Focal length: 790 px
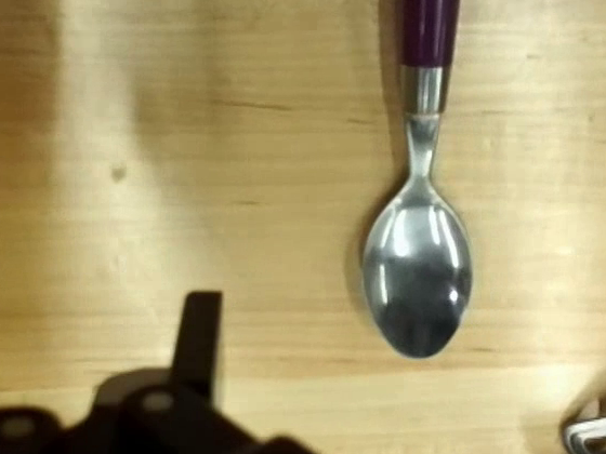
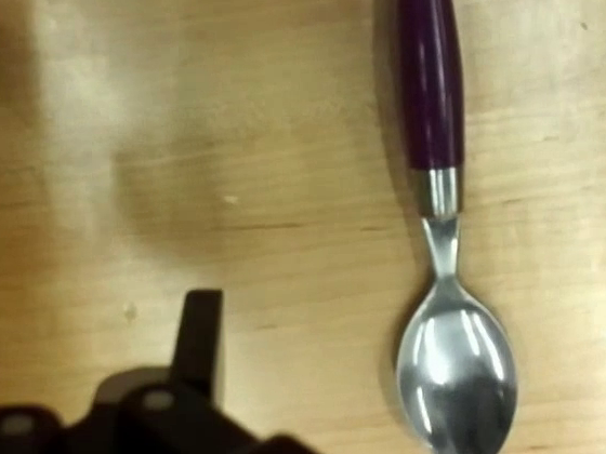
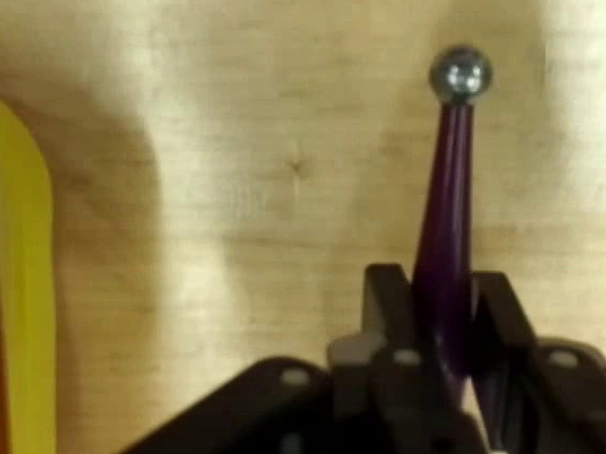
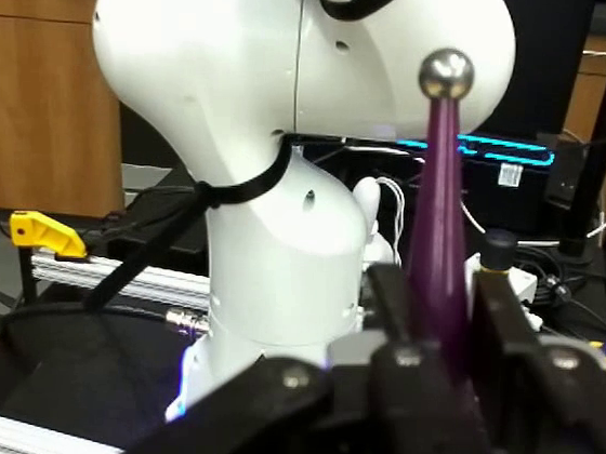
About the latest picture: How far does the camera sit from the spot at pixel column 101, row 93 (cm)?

about 231.8 cm

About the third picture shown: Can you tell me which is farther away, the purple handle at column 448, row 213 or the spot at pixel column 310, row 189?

the spot at pixel column 310, row 189

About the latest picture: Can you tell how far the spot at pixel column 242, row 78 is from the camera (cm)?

about 46.1 cm

